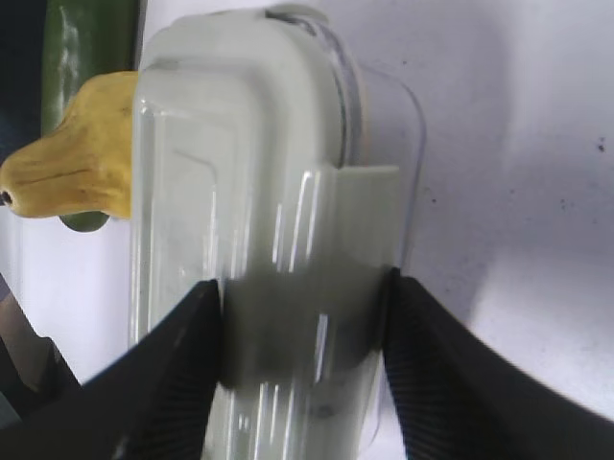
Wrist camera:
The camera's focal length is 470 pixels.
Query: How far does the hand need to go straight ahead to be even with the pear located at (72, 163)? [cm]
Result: about 8.3 cm
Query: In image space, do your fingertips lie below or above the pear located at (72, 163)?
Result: below
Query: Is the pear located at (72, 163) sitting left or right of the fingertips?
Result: left
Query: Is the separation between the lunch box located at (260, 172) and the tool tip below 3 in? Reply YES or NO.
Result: YES
